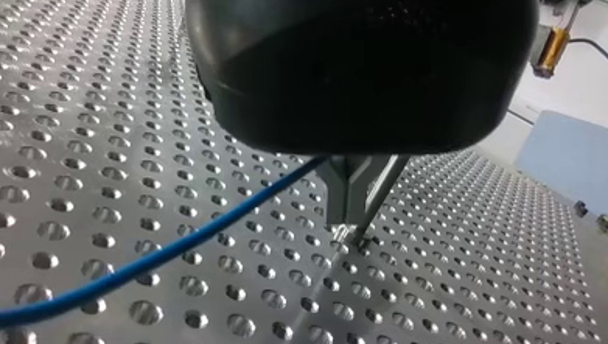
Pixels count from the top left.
<question>Which one's further back, the point at (123, 33) or the point at (251, 240)?</question>
<answer>point at (123, 33)</answer>
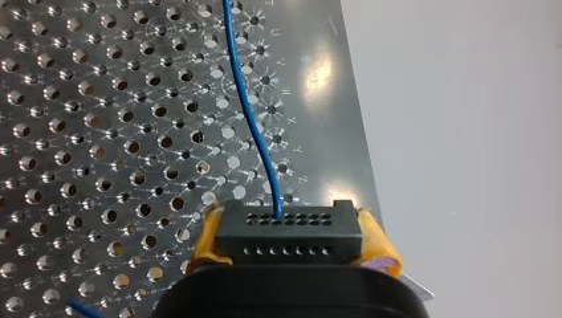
<question>Which one's further back, the point at (492, 101) or the point at (51, 98)?</question>
<answer>point at (492, 101)</answer>
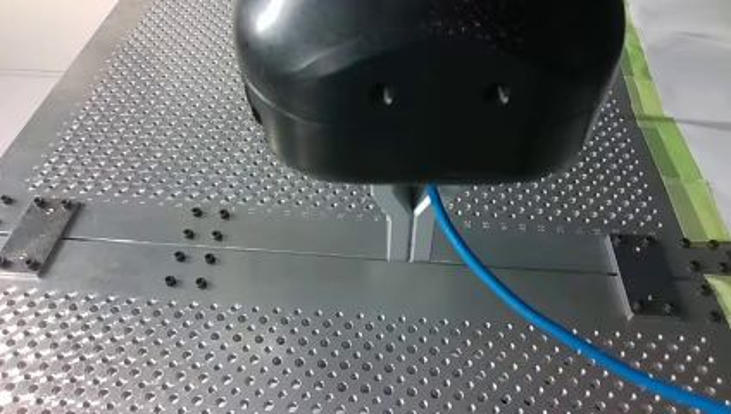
<question>Which one's further back, the point at (181, 238) or the point at (152, 395)?</question>
<answer>point at (181, 238)</answer>
